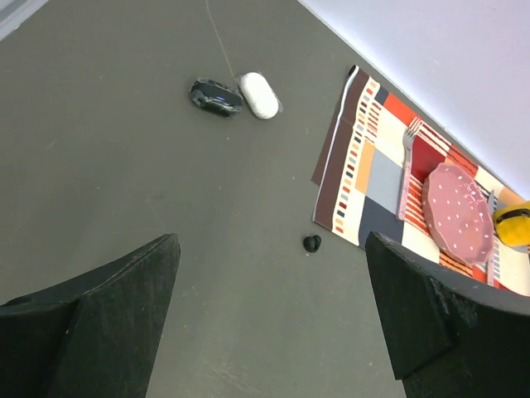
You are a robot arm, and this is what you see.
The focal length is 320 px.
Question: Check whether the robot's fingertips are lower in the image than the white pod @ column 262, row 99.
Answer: Yes

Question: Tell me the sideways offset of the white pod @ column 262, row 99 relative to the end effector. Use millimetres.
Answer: Left 14mm

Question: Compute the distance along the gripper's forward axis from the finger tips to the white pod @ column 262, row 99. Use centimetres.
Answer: 30.0cm

